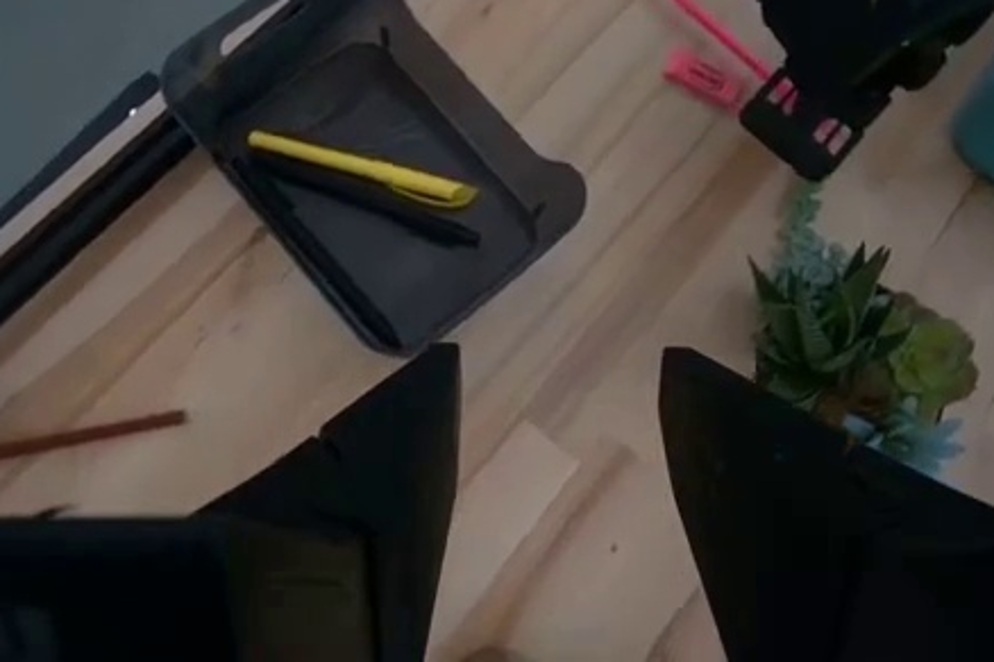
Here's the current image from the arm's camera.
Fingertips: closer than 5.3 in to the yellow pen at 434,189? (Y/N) N.
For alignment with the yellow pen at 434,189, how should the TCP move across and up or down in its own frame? 2.1 in to the left, then 2.1 in down.
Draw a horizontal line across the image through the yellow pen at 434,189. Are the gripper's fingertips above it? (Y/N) N.
